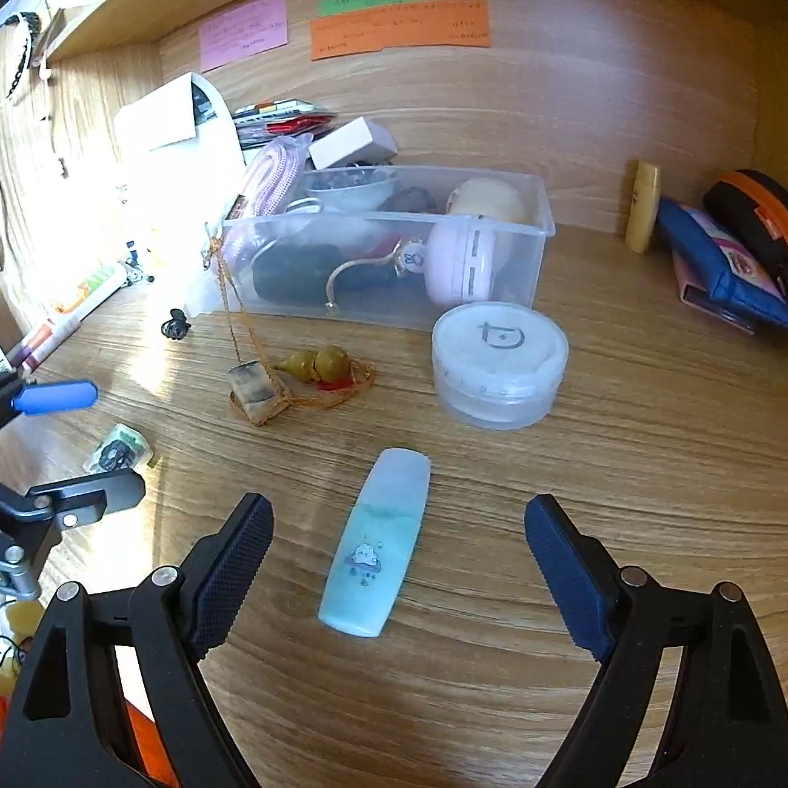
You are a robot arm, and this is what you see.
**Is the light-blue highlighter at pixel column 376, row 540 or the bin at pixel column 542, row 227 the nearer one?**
light-blue highlighter

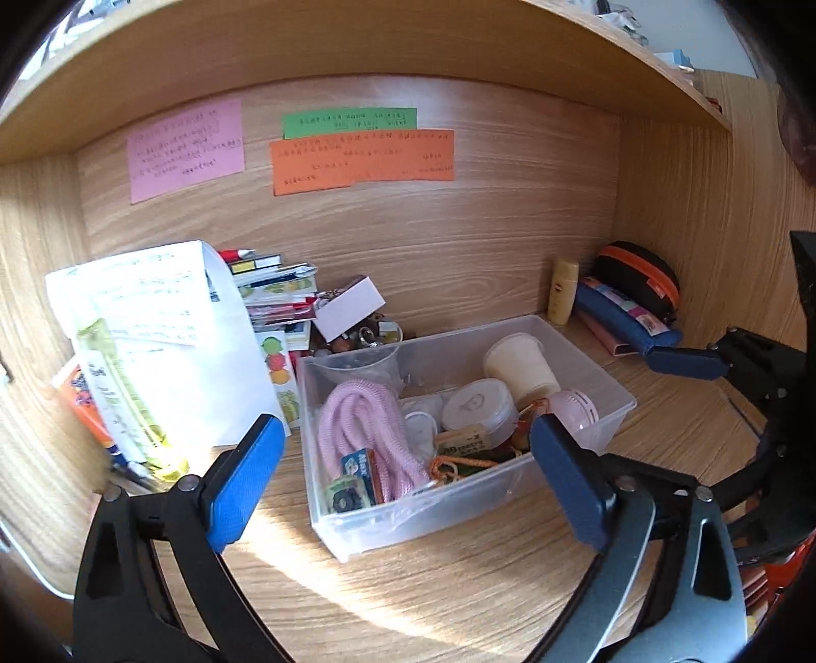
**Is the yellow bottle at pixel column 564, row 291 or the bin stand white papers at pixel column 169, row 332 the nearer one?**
bin stand white papers

